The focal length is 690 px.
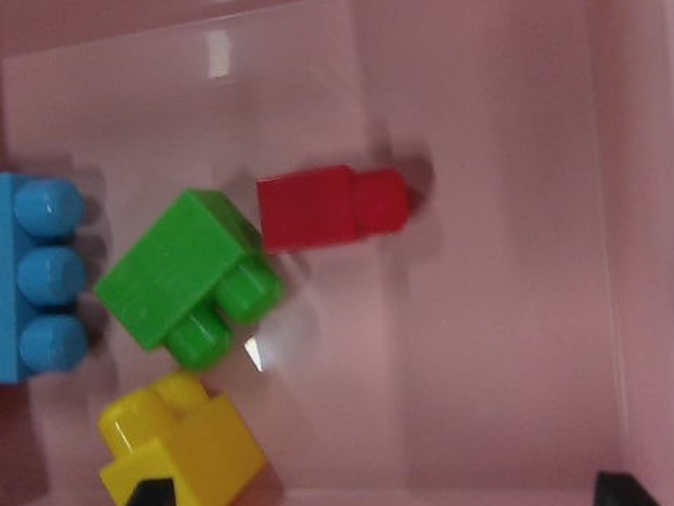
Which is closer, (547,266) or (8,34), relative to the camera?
(547,266)

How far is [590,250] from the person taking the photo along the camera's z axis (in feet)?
0.91

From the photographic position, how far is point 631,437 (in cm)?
26.9

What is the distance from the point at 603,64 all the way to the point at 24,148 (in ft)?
0.88

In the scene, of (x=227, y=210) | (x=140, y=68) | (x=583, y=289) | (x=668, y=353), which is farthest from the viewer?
(x=140, y=68)

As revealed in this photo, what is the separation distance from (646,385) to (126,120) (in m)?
0.25

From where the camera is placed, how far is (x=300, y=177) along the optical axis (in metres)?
0.27

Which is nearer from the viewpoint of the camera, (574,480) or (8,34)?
(574,480)

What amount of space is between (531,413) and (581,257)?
68mm

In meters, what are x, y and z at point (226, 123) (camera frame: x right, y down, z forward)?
(-0.051, -0.059, 0.313)

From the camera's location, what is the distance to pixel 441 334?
0.29 metres

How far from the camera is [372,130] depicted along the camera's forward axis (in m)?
0.30

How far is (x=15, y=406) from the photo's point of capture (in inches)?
13.54

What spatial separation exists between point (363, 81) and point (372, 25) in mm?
24

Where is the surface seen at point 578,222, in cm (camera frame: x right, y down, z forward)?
(9.8, -1.3, 27.8)

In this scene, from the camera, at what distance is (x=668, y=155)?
18.3 cm

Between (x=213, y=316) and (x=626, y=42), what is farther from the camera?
(x=213, y=316)

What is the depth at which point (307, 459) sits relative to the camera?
0.31 meters

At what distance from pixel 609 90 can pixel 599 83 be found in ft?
0.06

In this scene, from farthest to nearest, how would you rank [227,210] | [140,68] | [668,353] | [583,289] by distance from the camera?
[140,68]
[227,210]
[583,289]
[668,353]

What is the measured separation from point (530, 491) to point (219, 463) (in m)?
0.13

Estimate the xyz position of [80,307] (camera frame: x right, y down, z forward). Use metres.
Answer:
(-0.125, 0.026, 0.332)

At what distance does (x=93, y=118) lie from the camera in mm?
329
